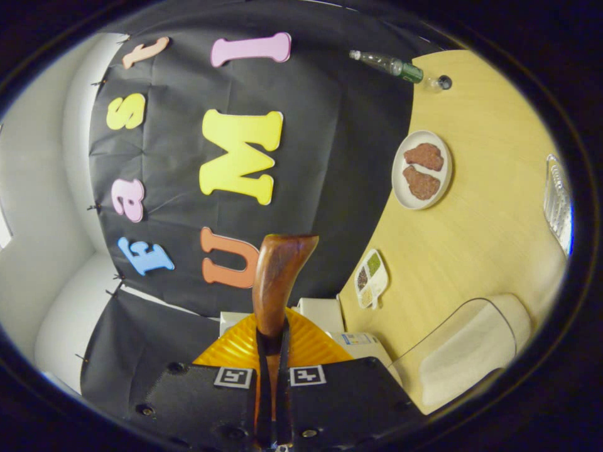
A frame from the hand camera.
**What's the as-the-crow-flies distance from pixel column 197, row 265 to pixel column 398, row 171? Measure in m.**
0.880 m

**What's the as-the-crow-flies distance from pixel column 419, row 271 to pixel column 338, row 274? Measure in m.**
0.428 m

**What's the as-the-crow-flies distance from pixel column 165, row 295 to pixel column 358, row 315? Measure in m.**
0.974 m

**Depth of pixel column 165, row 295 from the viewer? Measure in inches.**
33.4 in

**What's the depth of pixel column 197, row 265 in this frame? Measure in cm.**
79.3 cm

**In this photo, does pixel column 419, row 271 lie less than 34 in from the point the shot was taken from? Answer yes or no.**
yes

